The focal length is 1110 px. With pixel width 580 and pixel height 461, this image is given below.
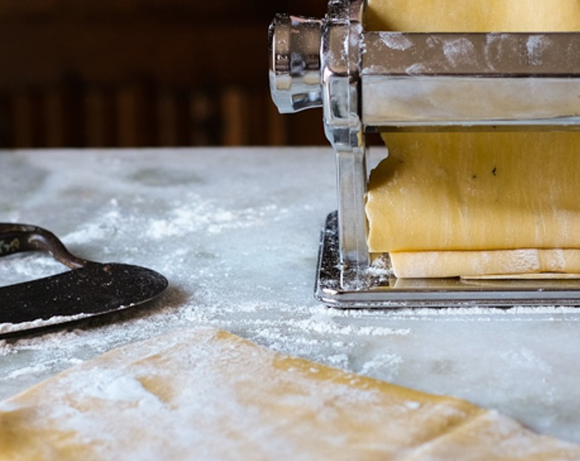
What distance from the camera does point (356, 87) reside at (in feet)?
1.98

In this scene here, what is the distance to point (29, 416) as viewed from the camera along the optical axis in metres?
0.52

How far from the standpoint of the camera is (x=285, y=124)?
2.21 m

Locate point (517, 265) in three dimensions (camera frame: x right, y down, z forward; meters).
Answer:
(0.13, 0.02, 0.64)

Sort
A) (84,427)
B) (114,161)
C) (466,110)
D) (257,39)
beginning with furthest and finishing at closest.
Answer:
(257,39)
(114,161)
(466,110)
(84,427)

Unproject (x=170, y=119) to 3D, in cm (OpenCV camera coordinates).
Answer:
(-23, -22, 219)

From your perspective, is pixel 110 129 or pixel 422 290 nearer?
pixel 422 290

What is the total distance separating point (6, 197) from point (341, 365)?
430 mm

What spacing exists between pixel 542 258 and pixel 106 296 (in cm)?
25

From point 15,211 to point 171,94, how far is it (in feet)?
4.39

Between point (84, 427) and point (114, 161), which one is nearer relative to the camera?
point (84, 427)

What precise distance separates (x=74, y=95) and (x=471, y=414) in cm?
179

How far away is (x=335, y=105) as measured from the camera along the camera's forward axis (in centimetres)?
61

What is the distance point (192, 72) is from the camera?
2187mm

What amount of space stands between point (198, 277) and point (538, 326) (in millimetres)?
221

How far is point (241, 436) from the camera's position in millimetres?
492

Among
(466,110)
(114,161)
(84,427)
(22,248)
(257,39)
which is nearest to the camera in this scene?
(84,427)

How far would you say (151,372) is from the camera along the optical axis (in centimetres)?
56

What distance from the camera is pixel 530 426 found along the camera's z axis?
0.50m

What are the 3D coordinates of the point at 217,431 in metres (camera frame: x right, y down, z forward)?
(-0.03, 0.09, 0.50)

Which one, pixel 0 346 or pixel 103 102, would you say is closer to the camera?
pixel 0 346

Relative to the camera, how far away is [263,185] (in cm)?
91

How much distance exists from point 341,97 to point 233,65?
1601 millimetres
